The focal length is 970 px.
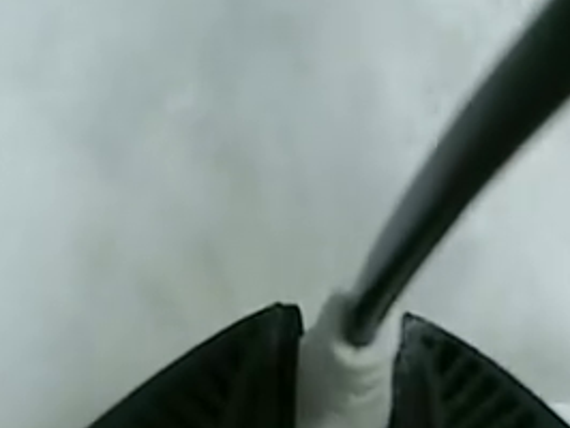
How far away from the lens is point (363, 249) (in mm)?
186

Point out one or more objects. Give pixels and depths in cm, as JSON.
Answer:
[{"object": "white two-prong plug", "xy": [337, 420], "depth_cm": 12.6}]

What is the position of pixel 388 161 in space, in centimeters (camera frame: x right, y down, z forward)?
(2.1, -1.0, 19.1)

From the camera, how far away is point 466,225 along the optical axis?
182 millimetres

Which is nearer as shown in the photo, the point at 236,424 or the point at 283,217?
the point at 236,424

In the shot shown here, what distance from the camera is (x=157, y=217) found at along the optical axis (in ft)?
0.653

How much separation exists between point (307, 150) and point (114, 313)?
1.96 inches

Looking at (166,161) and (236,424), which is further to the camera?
(166,161)

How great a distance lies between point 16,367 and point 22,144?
4.9 centimetres

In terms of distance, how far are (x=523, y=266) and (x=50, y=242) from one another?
9.5cm

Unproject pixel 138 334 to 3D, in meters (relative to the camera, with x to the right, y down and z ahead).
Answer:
(-0.028, 0.023, 0.191)

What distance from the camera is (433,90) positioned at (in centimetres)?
19.4

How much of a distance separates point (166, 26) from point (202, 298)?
65 mm

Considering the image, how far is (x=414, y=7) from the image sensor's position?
20.3 cm

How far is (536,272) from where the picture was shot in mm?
175

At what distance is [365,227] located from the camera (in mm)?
187

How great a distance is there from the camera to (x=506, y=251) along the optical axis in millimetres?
178

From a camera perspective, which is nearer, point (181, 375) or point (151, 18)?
point (181, 375)
